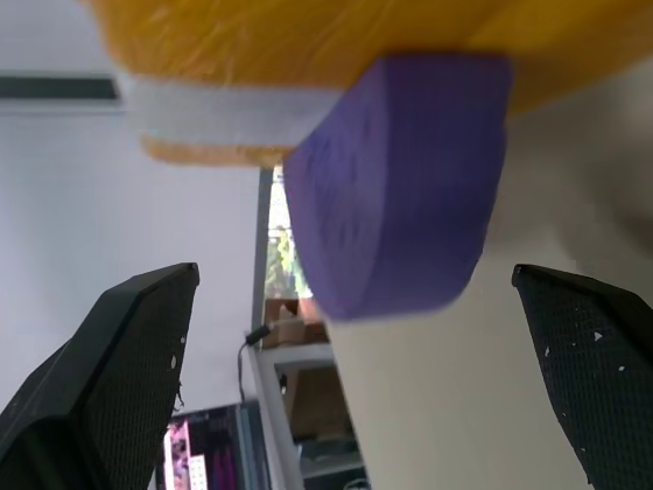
Q1. distance the surface at 400,244 and the surface at 159,417
Roughly is fine.
A1. 5 cm

Q2. Depth estimate for the surface at 525,266, please. Roughly is fine.
A2. 9 cm

Q3. Range to the purple block @ 402,189? Roughly is fine.
A3. 8 cm

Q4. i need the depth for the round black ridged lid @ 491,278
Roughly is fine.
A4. I can't spot any round black ridged lid.

